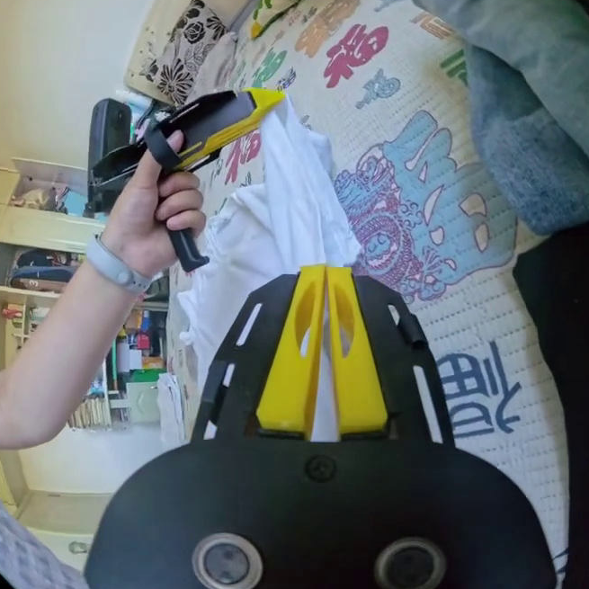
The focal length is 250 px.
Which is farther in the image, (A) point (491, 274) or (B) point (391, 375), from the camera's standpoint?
(A) point (491, 274)

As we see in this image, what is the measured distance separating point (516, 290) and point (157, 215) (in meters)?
0.30

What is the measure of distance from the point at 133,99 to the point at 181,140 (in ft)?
7.03

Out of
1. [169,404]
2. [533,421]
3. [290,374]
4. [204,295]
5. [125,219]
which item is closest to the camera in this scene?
[290,374]

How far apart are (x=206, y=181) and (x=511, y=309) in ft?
2.62

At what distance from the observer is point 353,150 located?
246 millimetres

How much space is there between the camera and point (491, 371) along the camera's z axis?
137 mm

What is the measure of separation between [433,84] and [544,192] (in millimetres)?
175

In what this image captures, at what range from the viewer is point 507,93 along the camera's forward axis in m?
0.09

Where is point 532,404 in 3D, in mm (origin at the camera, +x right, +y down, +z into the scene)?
(154, 78, 112)

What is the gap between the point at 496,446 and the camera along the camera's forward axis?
12.5 cm

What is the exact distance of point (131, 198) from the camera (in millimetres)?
189

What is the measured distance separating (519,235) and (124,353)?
10.239 feet

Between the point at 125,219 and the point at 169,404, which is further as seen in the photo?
the point at 169,404

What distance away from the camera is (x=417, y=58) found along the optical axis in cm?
17.9

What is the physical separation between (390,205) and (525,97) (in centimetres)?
14.3

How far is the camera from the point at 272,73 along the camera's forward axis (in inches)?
17.72

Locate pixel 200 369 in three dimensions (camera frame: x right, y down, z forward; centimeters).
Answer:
(-25.0, 19.6, 63.7)

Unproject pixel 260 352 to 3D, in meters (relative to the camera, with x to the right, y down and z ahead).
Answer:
(-0.011, 0.018, 0.080)

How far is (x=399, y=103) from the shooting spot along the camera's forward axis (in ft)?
0.65

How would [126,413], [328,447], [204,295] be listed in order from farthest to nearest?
[126,413] → [204,295] → [328,447]

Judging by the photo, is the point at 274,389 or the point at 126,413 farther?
the point at 126,413

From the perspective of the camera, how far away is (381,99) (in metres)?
0.22
